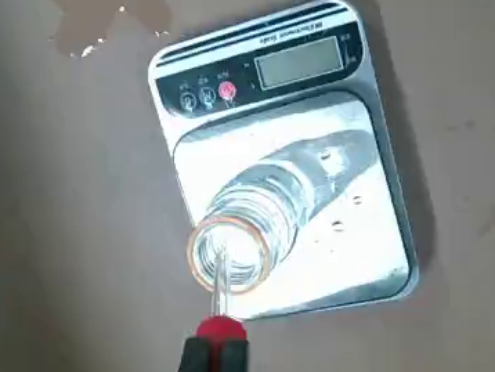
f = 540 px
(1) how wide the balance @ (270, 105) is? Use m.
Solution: I'd put it at 0.141 m.
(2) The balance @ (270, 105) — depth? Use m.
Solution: It's 0.352 m away.
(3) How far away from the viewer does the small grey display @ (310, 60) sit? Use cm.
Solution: It's about 34.1 cm away.
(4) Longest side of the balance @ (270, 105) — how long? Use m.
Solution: 0.199 m, roughly.
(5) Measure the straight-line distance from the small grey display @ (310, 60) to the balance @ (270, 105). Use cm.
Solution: Around 3.9 cm.
